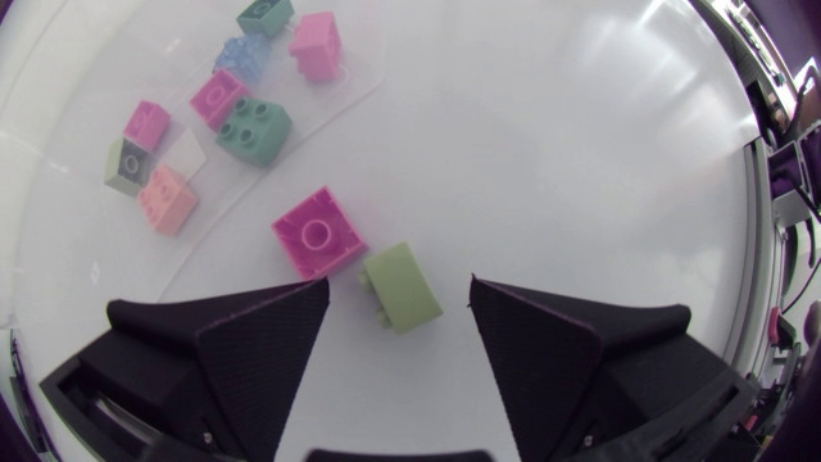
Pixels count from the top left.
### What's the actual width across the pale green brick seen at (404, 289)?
Approximately 1.9 cm.

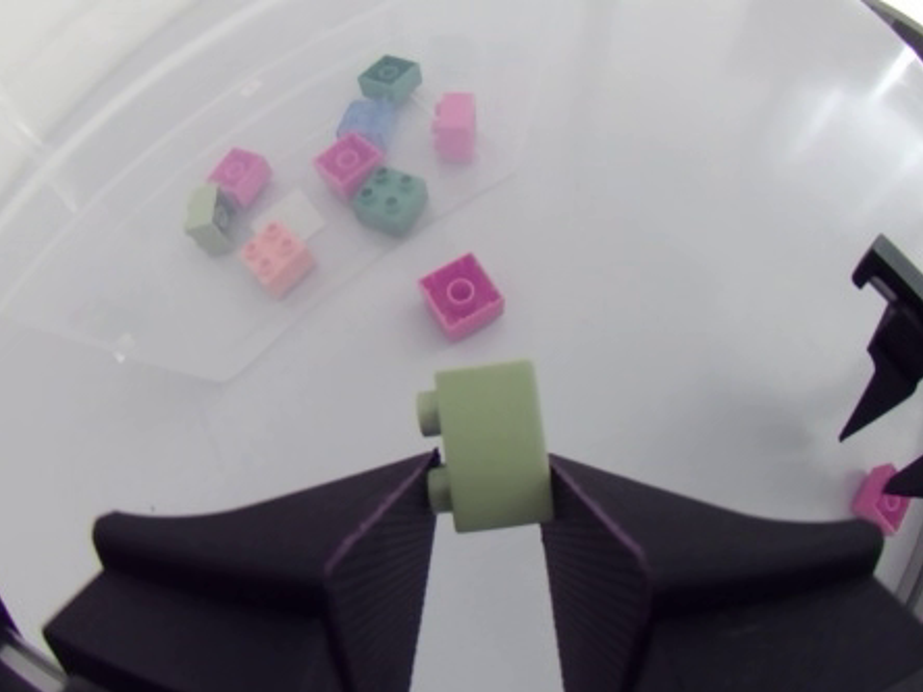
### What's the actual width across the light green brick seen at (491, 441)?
Approximately 2.0 cm.

